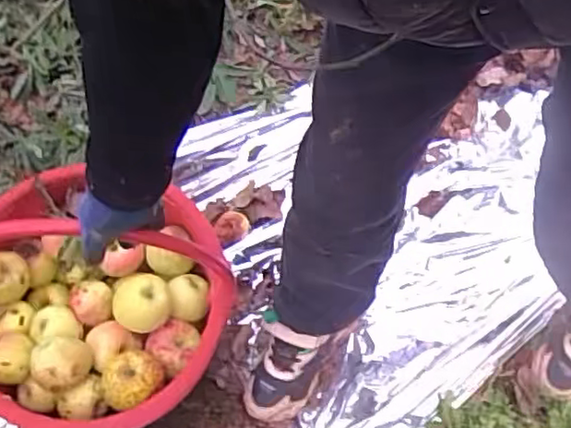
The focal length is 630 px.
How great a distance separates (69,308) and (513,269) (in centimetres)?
71.8

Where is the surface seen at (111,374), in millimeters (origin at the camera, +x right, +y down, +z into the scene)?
(-231, 213, 841)

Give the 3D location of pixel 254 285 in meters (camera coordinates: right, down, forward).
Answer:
(-0.054, 0.124, 1.093)

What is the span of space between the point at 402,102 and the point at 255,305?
55.1 cm

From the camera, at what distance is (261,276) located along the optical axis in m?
1.103

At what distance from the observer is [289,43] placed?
1327mm

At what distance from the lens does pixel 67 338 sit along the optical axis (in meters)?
0.868

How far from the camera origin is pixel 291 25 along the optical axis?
1.337 m

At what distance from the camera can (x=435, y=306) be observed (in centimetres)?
102.3

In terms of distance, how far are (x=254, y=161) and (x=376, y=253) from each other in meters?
0.497

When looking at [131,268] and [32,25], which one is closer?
[131,268]

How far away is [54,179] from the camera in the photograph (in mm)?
964

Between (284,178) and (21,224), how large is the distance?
46.9 centimetres

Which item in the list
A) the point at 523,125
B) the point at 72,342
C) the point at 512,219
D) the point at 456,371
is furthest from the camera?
the point at 523,125

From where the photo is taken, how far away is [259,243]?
44.76 inches

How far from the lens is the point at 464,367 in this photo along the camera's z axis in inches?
37.95

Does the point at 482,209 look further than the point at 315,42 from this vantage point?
No

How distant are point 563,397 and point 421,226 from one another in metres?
0.357

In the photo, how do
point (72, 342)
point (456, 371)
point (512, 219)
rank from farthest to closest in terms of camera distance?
1. point (512, 219)
2. point (456, 371)
3. point (72, 342)

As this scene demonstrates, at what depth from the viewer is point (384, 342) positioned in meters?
0.994

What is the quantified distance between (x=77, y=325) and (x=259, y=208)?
1.301 ft

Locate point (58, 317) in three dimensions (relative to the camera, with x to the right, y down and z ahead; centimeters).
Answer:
(-32.6, 14.9, 91.5)
